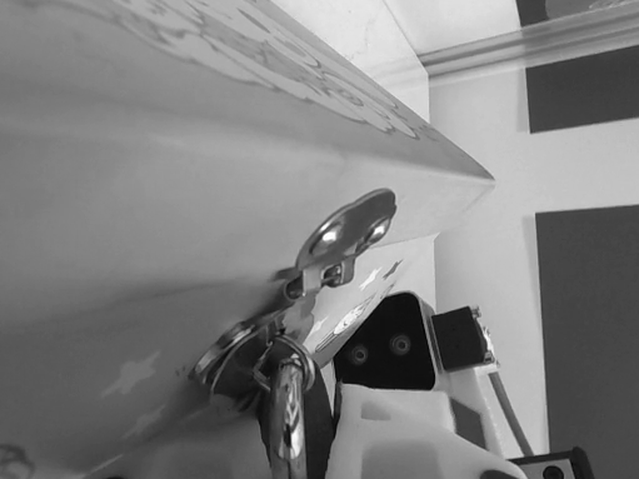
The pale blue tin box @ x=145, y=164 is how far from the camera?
1.7 in.
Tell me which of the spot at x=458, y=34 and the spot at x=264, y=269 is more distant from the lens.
The spot at x=458, y=34.
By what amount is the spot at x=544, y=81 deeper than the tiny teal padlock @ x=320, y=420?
24.2 in.
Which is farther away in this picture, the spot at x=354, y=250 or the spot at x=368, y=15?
The spot at x=368, y=15.
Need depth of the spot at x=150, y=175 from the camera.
1.7 in.
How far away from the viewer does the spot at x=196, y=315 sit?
2.5 in.
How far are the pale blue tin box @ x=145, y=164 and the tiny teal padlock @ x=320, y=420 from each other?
2.0 in.
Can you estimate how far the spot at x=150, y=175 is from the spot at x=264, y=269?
1.1 in.
